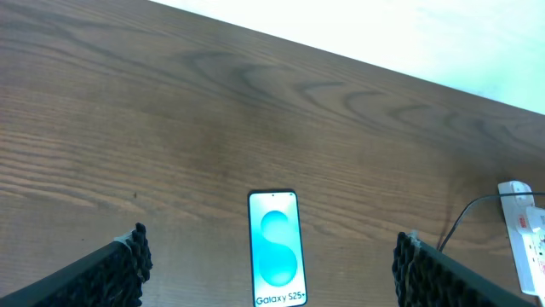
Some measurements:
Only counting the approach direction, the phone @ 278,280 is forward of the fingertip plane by 19.3 cm.
